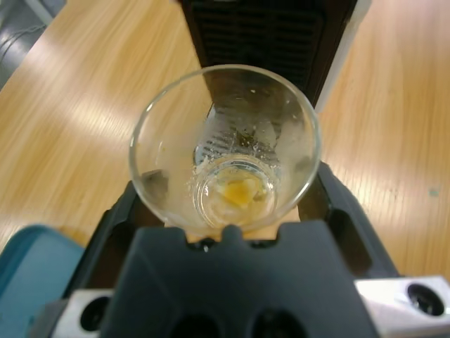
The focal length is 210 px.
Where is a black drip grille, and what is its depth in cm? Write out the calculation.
Location: (277, 41)
Edges: (195, 20), (315, 52)
Apparent span = √((315 - 195)² + (52 - 20)²) = 124 px
Actual span ≈ 7.1 cm
Depth = focal length × actual span / apparent span = 210 × 7.1 / 124 = 12.0 cm
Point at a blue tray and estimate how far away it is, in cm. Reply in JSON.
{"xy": [39, 260], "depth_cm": 19.4}
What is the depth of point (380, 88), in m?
0.202
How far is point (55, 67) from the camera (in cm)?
27.5
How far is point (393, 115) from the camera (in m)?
0.192
